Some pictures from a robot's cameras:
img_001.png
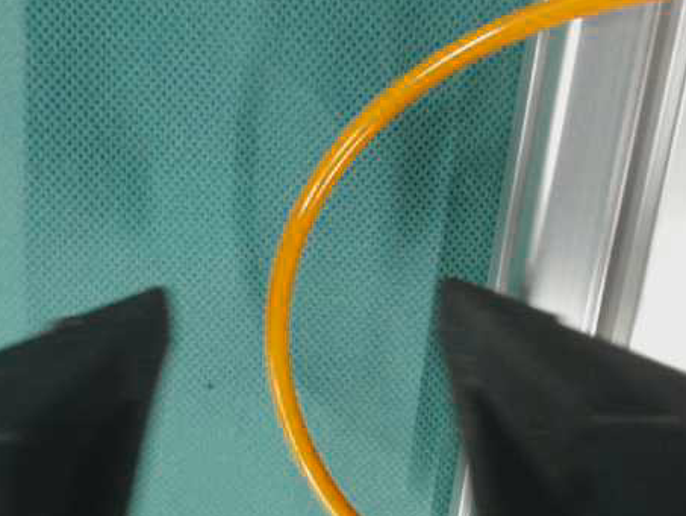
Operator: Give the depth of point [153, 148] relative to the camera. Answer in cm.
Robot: 18.4 cm
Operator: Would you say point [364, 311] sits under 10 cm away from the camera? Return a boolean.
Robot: false
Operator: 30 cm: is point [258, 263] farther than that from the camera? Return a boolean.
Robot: false
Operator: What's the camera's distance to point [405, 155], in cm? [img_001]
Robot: 18.6 cm
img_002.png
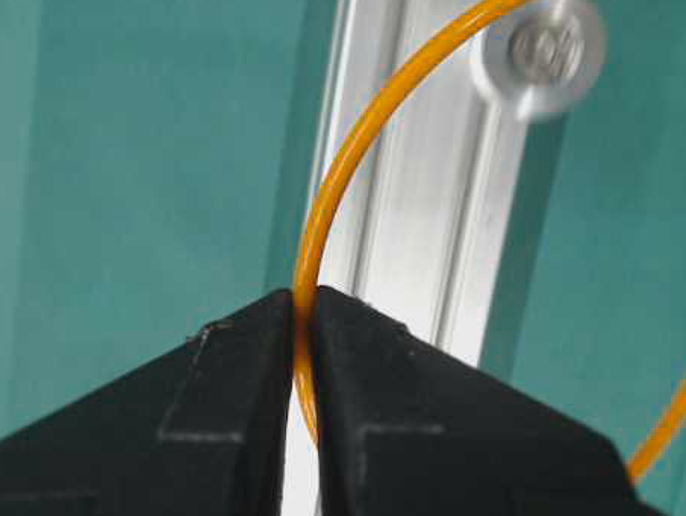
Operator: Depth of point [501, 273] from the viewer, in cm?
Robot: 33.9 cm
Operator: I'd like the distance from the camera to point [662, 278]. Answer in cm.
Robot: 34.9 cm
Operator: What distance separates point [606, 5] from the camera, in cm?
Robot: 31.6 cm
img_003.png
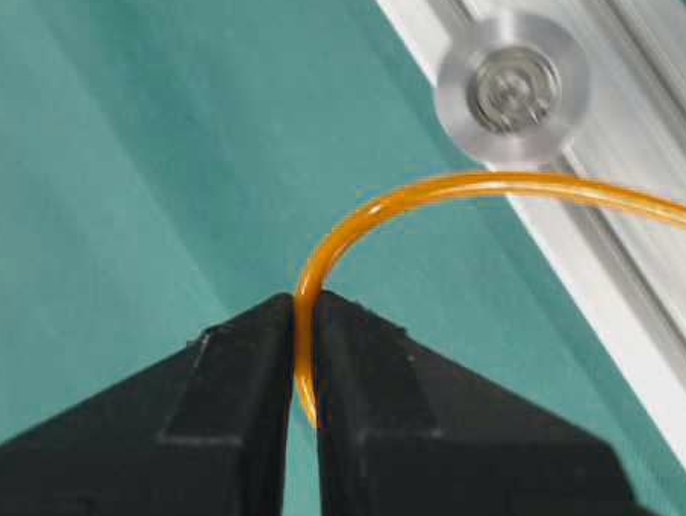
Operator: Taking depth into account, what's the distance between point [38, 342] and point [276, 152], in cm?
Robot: 9.8 cm
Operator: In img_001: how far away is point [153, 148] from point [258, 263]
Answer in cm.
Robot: 3.0 cm
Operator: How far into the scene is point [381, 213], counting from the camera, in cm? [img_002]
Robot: 30.1 cm
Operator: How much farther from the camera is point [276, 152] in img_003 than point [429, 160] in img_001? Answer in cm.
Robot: 9.4 cm
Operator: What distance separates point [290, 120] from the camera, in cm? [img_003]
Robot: 27.9 cm
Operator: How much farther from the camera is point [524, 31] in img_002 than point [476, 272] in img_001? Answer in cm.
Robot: 5.5 cm
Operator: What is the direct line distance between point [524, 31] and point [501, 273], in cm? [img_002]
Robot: 10.9 cm
